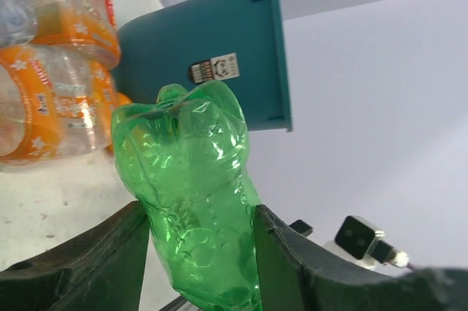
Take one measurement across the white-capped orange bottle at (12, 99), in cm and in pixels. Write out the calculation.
Physical size ≈ 9.4 cm
Edges: (4, 48), (22, 163)
Size in pixels = √((22 - 4)² + (163 - 48)²) = 116 px
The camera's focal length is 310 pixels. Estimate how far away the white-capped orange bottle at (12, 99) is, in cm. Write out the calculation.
Depth = focal length · physical size / size in pixels = 310 · 9.4 / 116 = 25.1 cm
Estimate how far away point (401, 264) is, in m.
0.35
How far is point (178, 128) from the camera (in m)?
0.12
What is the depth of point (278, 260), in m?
0.09
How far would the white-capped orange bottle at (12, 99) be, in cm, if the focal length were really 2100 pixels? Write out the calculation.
Depth = focal length · physical size / size in pixels = 2100 · 9.4 / 116 = 170.2 cm
